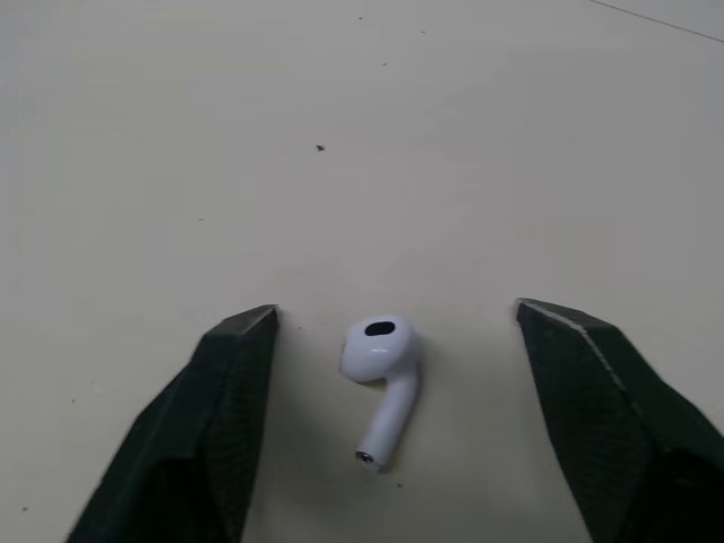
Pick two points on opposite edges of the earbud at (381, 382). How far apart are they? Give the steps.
Physical size ≈ 3.1 cm
Opposite edges: (381, 317), (381, 472)
Size in the image = 472 − 317 = 155 px
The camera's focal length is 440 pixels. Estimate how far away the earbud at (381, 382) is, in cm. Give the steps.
Distance = focal length × physical size / size in the image = 440 × 3.1 / 155 = 8.8 cm
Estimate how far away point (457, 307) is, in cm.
10.3
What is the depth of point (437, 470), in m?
0.087
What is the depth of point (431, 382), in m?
0.095
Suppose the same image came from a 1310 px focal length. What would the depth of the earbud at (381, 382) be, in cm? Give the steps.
Distance = focal length × physical size / size in the image = 1310 × 3.1 / 155 = 26.2 cm
